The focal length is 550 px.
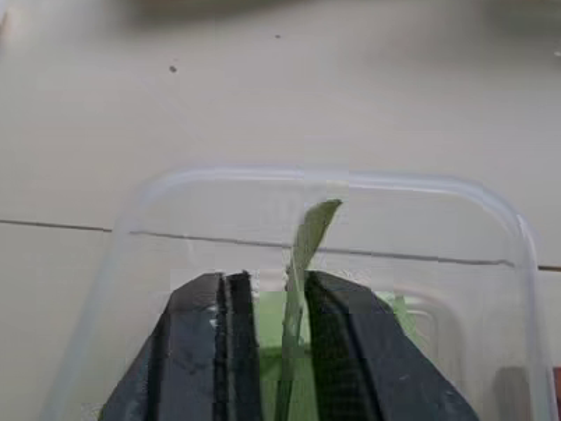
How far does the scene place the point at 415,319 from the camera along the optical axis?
20.9cm

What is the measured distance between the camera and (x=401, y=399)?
6.4 cm

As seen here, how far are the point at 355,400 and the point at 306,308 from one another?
0.027m

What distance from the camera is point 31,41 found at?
36.4 centimetres

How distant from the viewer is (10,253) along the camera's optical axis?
0.249m

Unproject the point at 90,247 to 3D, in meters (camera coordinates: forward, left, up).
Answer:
(0.243, 0.087, -0.017)

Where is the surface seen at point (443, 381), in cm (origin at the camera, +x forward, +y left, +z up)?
(6.8, -2.0, -2.1)

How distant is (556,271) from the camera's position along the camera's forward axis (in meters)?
0.213

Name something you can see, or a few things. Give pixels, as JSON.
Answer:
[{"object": "clear box", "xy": [189, 213]}, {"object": "green note", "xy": [300, 372]}]

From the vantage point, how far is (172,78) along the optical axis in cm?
31.6

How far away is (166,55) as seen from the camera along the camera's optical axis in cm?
33.1

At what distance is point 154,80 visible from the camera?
1.041ft

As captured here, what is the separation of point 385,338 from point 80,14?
1.213 feet
